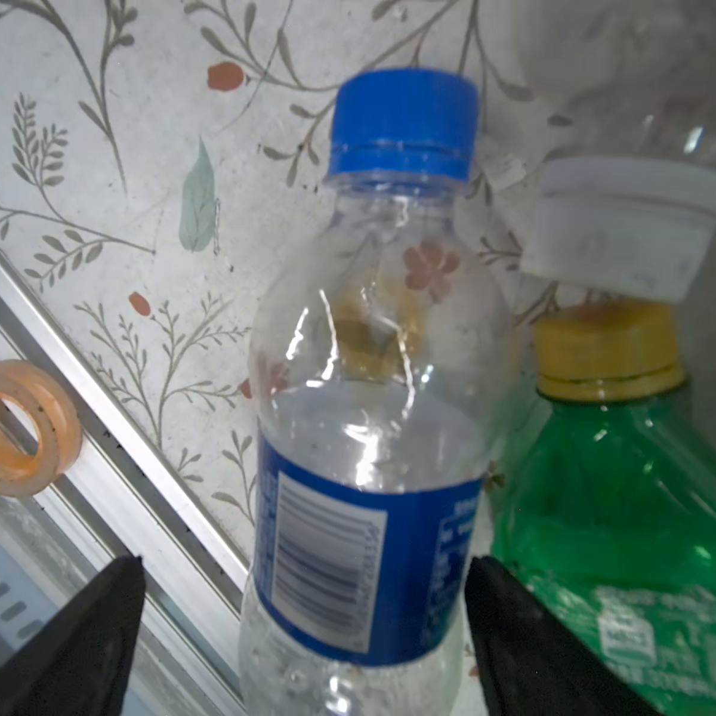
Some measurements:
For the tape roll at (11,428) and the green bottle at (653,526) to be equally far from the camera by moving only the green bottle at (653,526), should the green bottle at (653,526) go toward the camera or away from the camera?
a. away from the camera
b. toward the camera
a. away from the camera
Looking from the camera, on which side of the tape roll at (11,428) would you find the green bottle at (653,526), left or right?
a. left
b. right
b. right
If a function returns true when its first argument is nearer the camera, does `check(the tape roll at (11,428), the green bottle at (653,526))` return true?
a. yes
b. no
b. no
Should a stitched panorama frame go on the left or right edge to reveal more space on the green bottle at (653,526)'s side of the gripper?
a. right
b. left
a. right
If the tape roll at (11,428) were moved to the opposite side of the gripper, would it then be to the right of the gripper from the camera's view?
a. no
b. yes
b. yes
